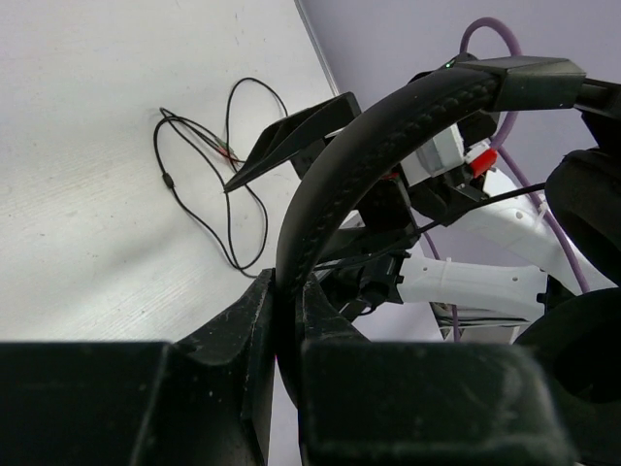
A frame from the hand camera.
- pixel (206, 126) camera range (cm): 56.1
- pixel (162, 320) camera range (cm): 48.0
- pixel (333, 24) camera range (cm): 77.5
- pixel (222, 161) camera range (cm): 57.2
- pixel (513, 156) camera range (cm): 68.6
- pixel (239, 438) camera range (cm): 6.9
